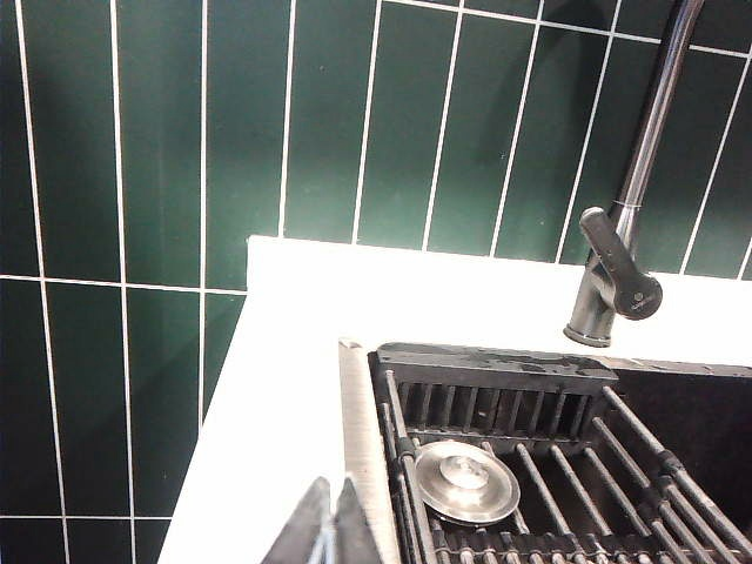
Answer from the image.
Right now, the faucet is 425 mm from the gripper tips.
